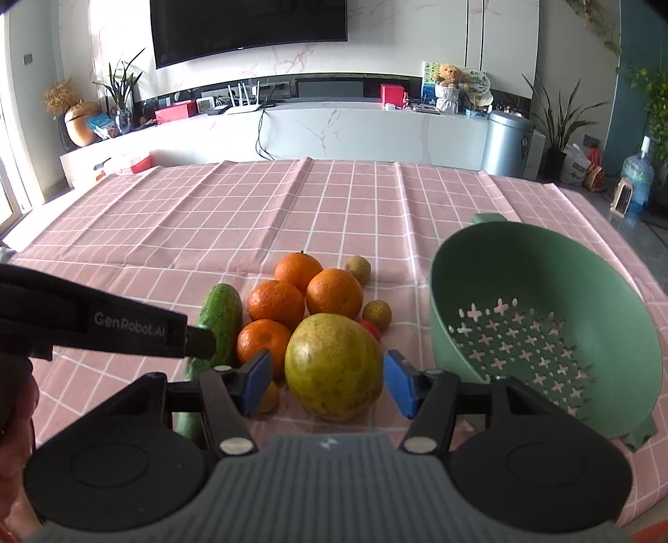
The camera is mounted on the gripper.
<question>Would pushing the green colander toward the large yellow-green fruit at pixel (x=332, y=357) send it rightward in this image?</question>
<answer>no</answer>
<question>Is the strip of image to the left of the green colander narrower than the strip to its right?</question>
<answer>no</answer>
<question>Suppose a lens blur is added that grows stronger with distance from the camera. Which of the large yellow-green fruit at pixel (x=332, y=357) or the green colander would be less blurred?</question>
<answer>the large yellow-green fruit</answer>
